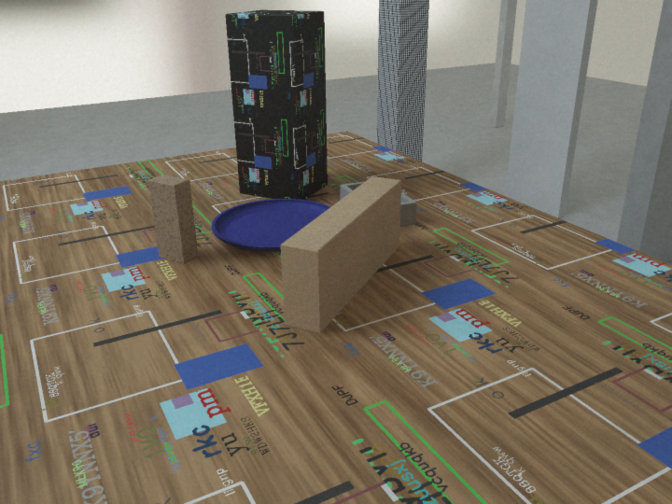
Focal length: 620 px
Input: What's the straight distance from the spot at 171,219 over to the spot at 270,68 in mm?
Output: approximately 222mm
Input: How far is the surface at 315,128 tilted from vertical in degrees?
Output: approximately 0°
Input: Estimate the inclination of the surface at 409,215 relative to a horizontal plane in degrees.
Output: approximately 90°
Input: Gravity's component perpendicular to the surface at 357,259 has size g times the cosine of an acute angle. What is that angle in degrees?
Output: approximately 90°
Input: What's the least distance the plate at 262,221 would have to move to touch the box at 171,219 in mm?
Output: approximately 28mm
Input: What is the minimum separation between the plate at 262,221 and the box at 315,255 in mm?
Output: approximately 34mm
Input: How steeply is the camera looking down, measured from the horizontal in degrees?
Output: approximately 25°
